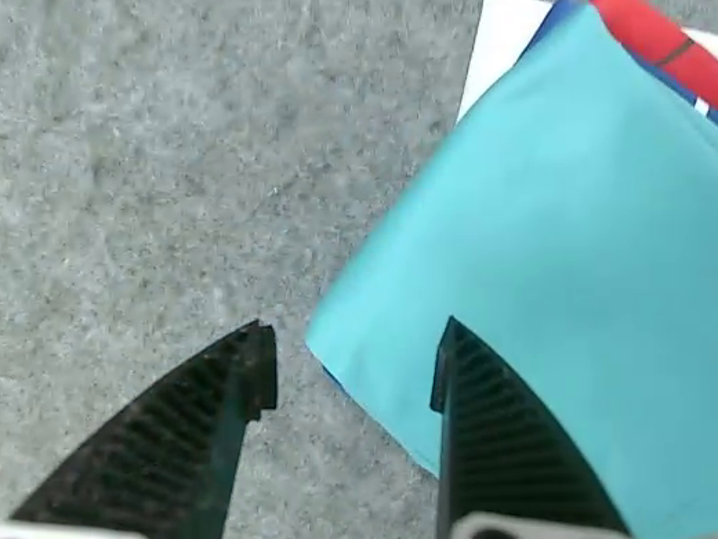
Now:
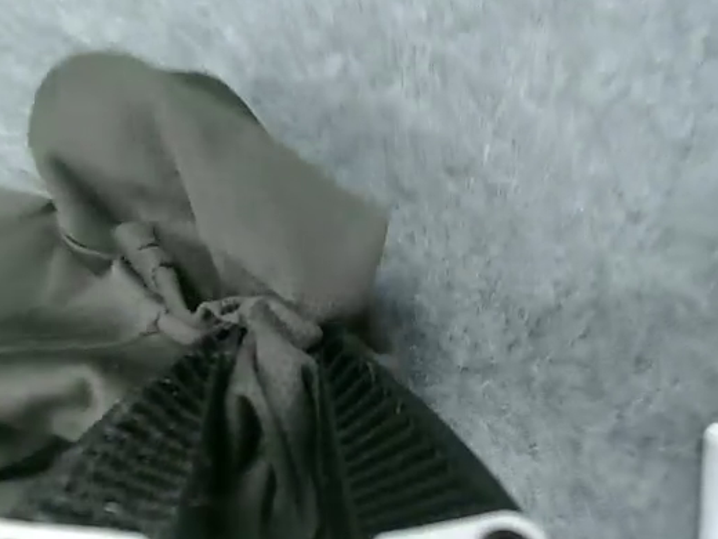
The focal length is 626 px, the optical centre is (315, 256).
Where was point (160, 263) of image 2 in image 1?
out of view
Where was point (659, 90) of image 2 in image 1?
out of view
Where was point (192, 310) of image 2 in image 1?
out of view
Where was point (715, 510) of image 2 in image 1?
[480, 50]
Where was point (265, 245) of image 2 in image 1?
out of view
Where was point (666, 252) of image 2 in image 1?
out of view
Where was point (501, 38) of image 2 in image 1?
out of view
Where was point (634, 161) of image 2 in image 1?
out of view
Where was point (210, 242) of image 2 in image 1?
out of view
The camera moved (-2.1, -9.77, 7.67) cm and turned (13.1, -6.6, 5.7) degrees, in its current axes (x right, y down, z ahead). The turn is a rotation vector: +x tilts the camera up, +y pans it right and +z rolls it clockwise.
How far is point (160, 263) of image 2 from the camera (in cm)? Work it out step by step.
In image 1: out of view, so can't triangulate
Depth ≈ 14.9 cm
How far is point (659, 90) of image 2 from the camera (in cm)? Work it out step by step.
In image 1: out of view, so can't triangulate
Depth ≈ 18.3 cm
